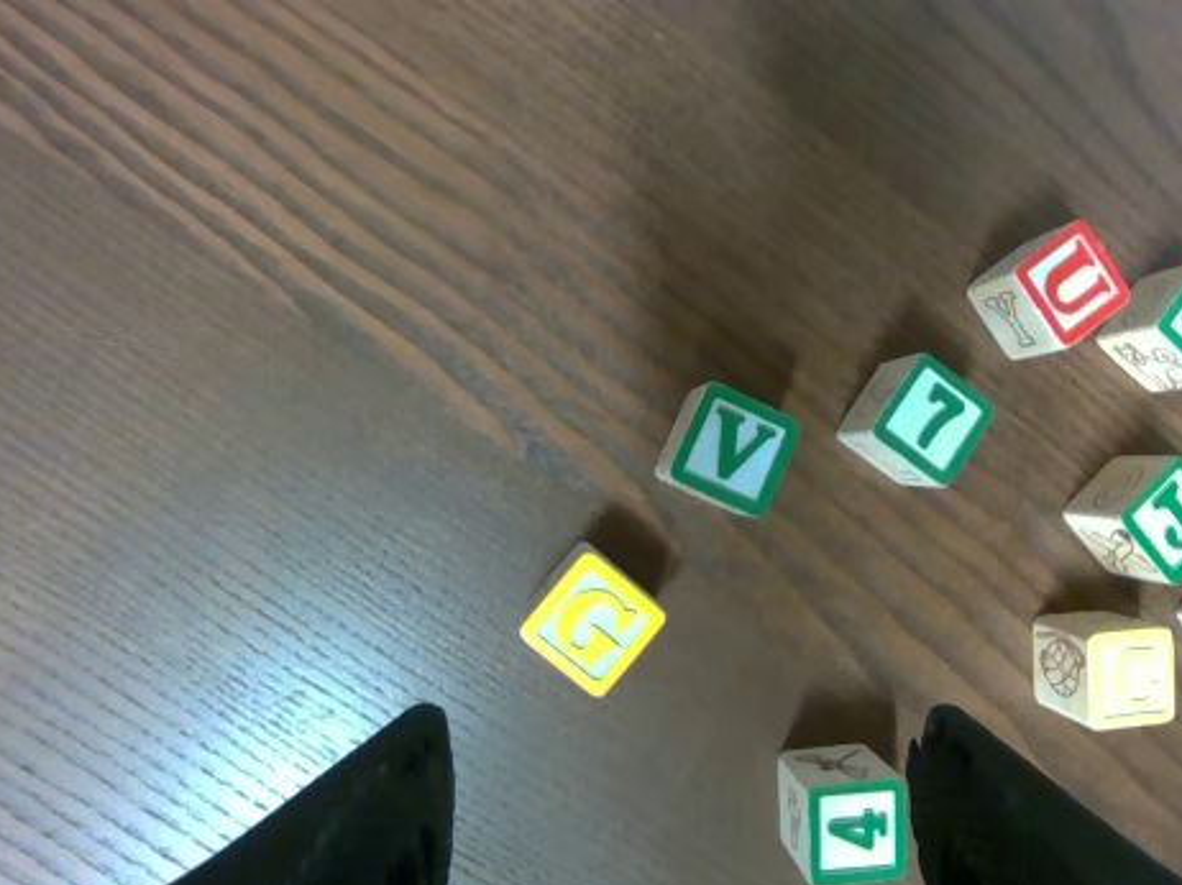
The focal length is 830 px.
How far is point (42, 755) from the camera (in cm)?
23.3
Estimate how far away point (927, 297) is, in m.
0.28
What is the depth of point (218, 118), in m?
0.24
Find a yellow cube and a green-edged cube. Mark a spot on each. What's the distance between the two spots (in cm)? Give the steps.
Yellow cube: at (594, 625), depth: about 22.8 cm
Green-edged cube: at (917, 420), depth: about 24.4 cm
Difference across the image: about 10.9 cm
Depth difference = 24.4 - 22.8 = 1.6 cm
Total distance = sqrt(difference across the image^2 + depth difference^2) = sqrt(10.9^2 + 1.6^2) = 11.0 cm
